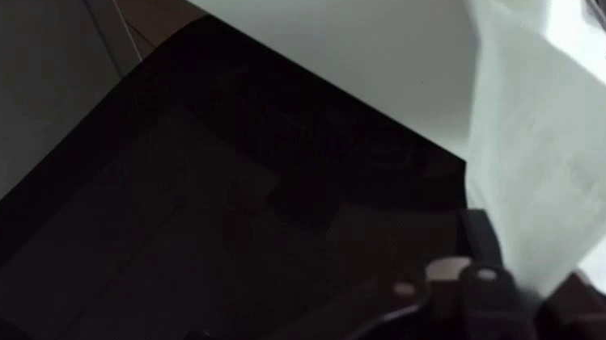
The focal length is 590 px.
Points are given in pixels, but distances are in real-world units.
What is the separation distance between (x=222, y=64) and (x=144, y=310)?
288 millimetres

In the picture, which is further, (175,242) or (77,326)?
(175,242)

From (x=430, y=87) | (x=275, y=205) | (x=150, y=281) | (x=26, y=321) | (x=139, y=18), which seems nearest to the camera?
(x=430, y=87)

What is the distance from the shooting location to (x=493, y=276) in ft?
0.400

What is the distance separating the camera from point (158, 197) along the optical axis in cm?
66.8

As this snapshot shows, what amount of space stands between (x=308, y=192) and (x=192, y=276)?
0.513ft

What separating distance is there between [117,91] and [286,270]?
0.267 metres

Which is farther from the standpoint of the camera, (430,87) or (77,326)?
(77,326)

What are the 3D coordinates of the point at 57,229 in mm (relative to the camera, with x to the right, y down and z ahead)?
(-242, 61, 630)

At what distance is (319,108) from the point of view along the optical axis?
70.3cm

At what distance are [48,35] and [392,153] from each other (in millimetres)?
948

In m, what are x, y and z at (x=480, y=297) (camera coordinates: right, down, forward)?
(0.035, 0.025, 0.114)

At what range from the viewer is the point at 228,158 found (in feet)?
2.283

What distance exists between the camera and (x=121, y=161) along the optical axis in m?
0.668

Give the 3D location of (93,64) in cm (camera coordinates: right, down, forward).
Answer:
(-47.9, -24.5, 146.4)

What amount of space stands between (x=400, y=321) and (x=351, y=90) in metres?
0.417

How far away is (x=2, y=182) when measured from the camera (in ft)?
4.264

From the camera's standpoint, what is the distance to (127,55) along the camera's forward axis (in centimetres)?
153.8

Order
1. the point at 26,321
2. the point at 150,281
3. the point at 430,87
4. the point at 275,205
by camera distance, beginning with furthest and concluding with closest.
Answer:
1. the point at 275,205
2. the point at 150,281
3. the point at 26,321
4. the point at 430,87

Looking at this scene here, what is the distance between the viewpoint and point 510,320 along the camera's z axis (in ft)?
0.324

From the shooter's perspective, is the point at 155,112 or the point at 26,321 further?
the point at 155,112

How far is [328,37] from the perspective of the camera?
492mm

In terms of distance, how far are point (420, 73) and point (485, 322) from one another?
0.394m
